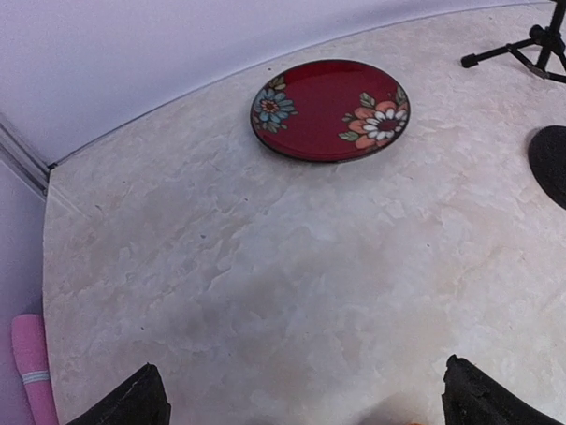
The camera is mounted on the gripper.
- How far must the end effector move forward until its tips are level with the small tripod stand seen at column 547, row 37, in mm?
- 279 millimeters
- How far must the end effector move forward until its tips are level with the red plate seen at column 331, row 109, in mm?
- 279 millimeters
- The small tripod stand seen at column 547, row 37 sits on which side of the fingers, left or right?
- right
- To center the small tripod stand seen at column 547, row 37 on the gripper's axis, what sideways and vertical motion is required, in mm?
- right by 297 millimeters, up by 163 millimeters
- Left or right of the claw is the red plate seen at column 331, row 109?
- right
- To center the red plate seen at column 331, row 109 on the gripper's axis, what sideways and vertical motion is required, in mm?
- right by 32 millimeters, up by 46 millimeters
